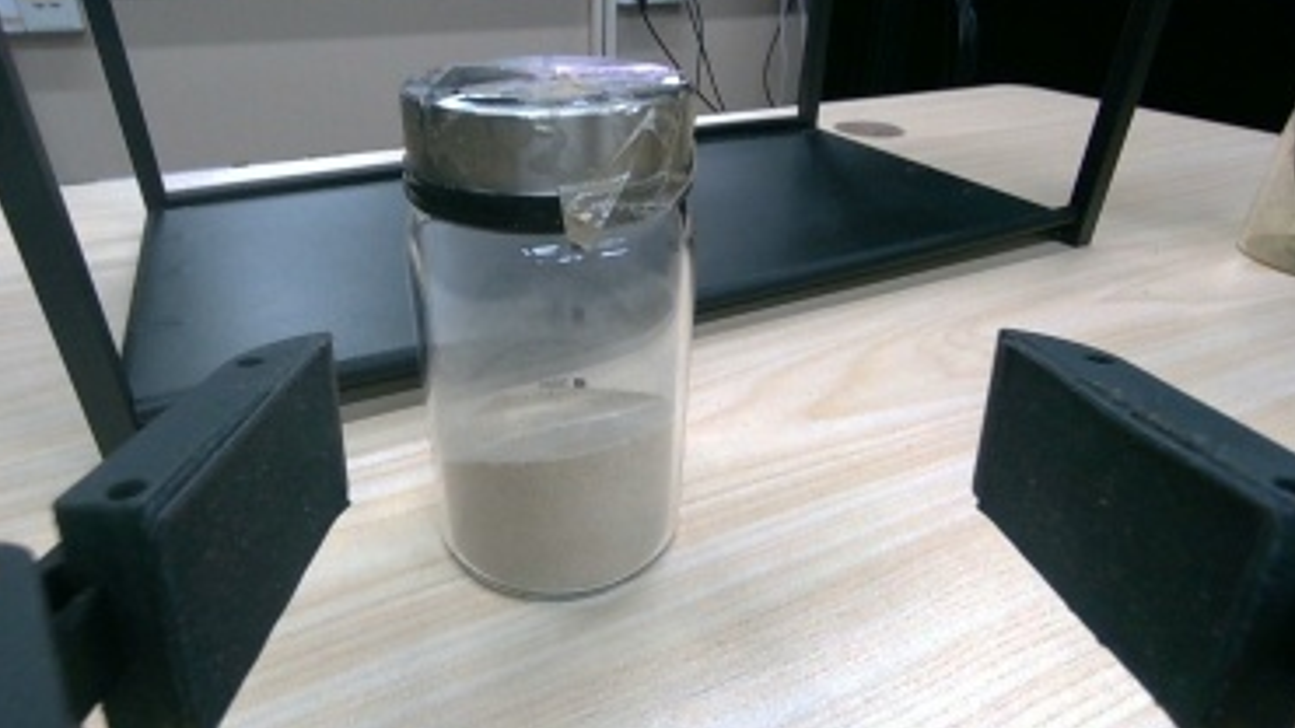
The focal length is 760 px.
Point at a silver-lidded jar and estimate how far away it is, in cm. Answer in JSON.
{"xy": [551, 320], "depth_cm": 13.4}
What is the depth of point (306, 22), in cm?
144.5
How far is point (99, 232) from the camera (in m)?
0.369
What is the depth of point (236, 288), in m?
0.284
